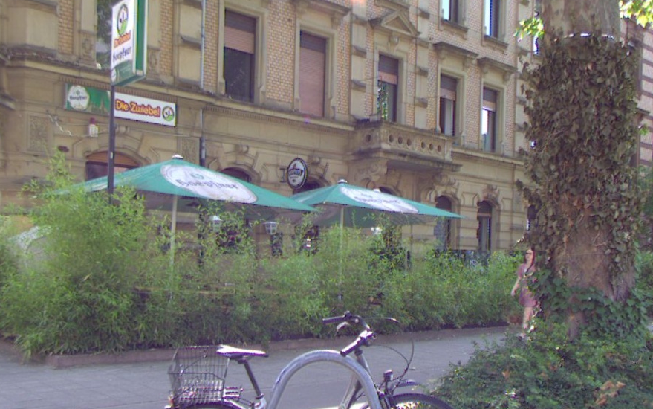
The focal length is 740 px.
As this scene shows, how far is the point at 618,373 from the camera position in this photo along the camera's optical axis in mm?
5029

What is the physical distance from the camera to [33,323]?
953 cm

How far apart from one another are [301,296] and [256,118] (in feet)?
27.2

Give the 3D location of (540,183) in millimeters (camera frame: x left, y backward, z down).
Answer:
(-1653, -5874, -151)

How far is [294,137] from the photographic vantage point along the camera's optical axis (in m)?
19.8

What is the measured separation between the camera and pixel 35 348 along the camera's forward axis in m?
9.15

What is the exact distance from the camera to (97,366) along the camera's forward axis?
8887mm

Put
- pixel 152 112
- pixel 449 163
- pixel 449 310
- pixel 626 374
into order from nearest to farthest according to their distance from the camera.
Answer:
pixel 626 374 < pixel 449 310 < pixel 152 112 < pixel 449 163

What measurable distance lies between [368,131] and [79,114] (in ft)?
27.6

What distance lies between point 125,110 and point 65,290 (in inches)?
287

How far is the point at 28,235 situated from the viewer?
11.2 meters

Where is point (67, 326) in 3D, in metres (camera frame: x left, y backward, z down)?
(3.30, -9.11, 1.48)

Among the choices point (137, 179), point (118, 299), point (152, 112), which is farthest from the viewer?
point (152, 112)

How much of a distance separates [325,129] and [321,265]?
9.05 metres

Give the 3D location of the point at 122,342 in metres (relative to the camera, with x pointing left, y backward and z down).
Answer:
(2.71, -9.53, 1.75)

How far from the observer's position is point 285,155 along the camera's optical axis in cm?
1951

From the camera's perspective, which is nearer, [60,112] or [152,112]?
[60,112]

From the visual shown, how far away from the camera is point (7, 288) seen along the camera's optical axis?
31.5 feet

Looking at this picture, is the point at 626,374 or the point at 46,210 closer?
the point at 626,374

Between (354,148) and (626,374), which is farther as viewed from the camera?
(354,148)

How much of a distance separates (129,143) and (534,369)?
42.5 feet

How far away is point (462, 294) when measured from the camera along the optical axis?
1502 centimetres

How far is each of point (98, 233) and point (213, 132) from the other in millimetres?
8486
